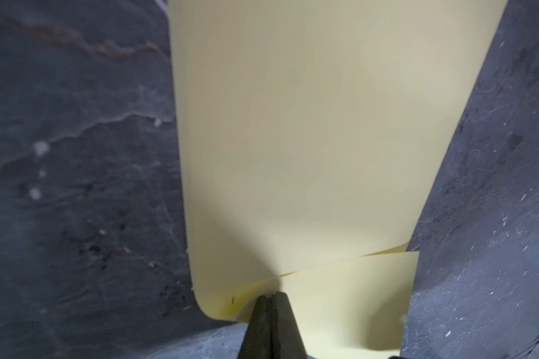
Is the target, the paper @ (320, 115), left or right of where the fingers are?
Right, no doubt.
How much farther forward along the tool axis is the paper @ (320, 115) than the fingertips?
Estimated 0.9 cm.
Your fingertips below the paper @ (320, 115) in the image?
Yes.
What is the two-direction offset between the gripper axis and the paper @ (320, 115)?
You'd move 1.5 cm to the right and 6.9 cm up.
